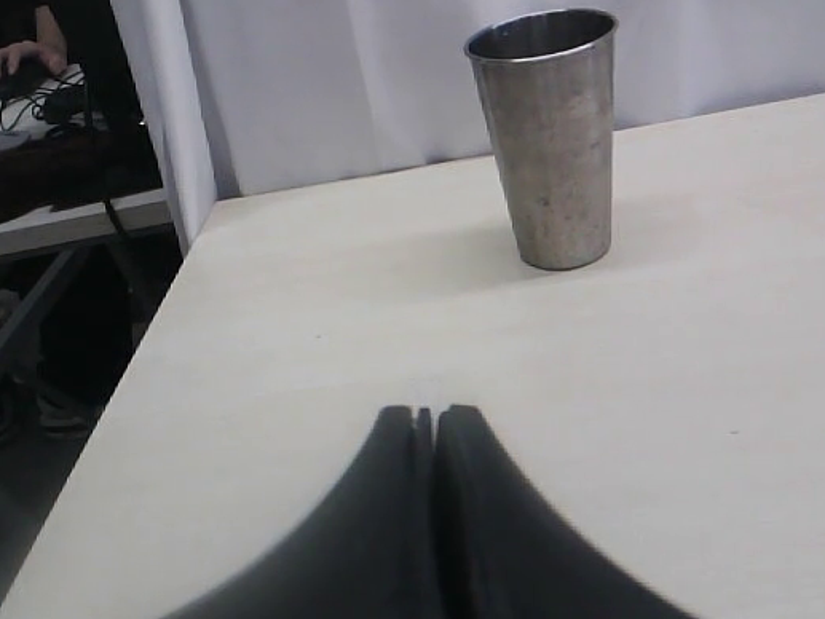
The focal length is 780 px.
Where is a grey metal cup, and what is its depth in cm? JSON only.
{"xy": [541, 66], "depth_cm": 42.8}
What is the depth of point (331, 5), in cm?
62.3
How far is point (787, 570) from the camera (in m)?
0.298
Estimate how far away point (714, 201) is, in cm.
54.3
